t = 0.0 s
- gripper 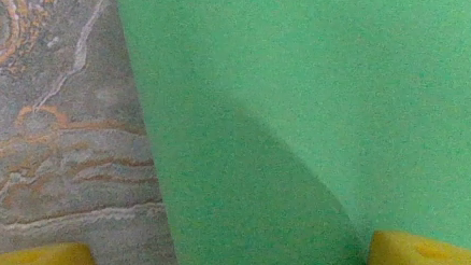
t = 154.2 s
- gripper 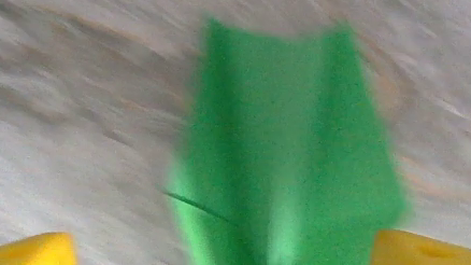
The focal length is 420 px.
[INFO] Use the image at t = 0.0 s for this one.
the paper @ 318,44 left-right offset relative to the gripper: 20 mm right
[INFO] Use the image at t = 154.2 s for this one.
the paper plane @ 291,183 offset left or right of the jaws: 36 mm right
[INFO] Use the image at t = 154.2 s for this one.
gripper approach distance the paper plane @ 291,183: 105 mm
